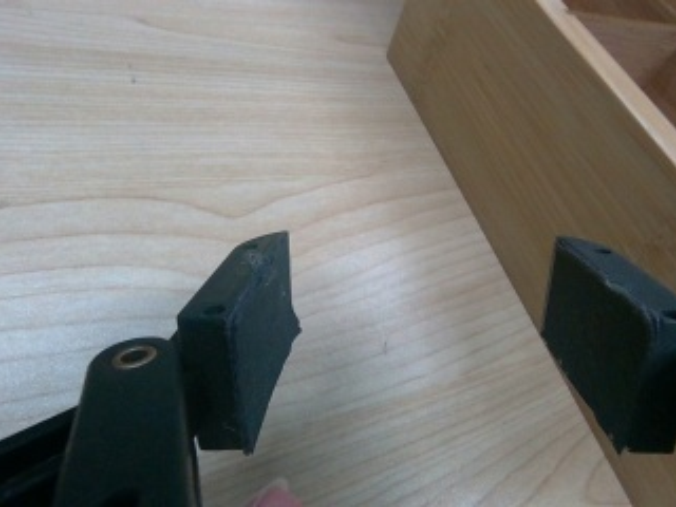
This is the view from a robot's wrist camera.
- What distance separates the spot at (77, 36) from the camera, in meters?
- 0.189 meters.
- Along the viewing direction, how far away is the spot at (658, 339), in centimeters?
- 6.4 centimeters.
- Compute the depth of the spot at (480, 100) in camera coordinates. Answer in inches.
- 6.8 inches.
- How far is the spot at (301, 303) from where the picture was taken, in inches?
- 5.7 inches.
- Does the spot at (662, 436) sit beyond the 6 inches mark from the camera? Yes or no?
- No.
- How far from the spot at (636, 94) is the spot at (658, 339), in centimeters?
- 9.0 centimeters.
